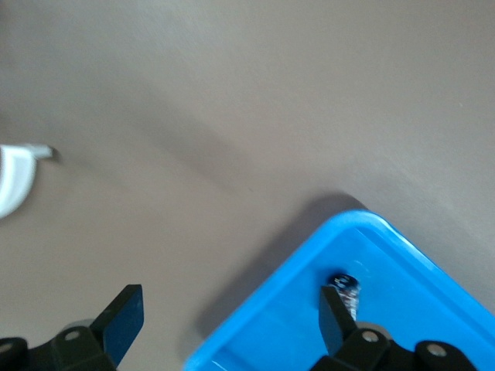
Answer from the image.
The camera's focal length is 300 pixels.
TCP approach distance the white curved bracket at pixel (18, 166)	10.8 centimetres.
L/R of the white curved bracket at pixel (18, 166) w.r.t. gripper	Left.
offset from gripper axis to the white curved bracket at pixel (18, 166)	19.8 centimetres to the left and 7.3 centimetres up.
